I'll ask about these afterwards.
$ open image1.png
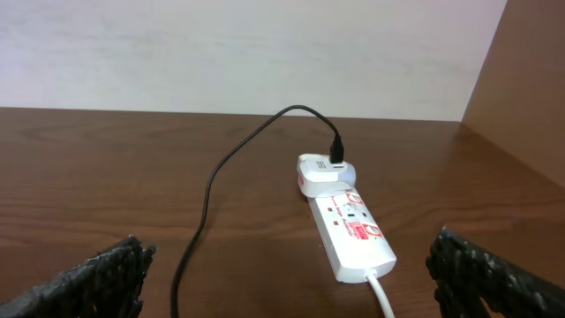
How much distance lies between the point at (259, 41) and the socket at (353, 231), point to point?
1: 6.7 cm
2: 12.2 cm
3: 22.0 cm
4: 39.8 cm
4

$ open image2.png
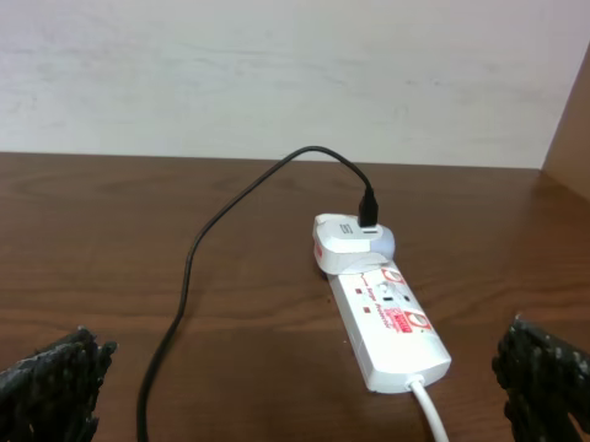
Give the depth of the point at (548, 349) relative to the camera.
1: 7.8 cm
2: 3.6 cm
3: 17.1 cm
1

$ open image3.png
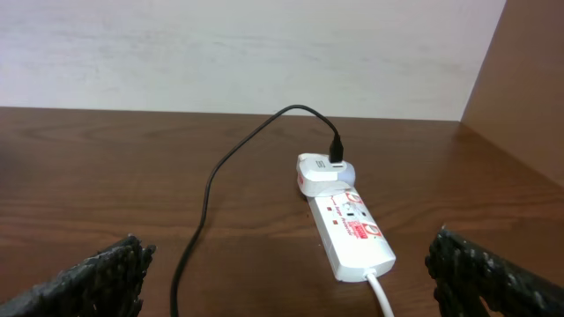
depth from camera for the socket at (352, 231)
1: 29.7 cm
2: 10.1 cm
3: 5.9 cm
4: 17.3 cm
1

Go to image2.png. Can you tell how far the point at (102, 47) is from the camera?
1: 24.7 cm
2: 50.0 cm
2

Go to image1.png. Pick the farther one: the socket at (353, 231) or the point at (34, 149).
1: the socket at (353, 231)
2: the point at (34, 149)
2

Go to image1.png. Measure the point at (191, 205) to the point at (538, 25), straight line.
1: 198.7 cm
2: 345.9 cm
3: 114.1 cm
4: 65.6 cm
4

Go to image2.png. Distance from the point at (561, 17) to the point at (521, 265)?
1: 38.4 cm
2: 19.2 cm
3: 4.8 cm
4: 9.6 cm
1

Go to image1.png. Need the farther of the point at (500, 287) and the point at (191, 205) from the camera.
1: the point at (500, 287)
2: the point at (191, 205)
2

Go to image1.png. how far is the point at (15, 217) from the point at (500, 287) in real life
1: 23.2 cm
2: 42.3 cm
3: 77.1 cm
2

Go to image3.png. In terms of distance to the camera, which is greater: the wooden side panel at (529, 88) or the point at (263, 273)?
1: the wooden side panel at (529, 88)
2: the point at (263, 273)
1

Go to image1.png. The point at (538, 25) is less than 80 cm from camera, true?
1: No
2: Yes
2

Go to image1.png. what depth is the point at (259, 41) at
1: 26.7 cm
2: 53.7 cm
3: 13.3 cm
2

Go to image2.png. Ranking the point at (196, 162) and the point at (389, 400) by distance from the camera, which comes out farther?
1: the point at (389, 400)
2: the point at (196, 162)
2

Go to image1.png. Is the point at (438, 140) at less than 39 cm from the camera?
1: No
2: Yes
1

